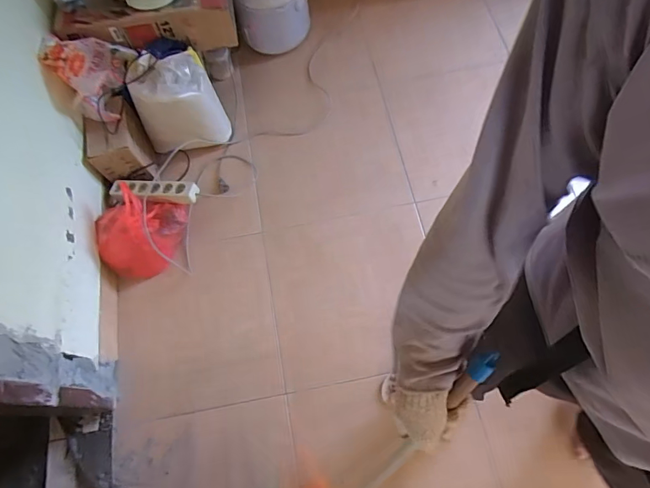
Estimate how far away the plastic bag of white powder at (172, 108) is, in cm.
133.9
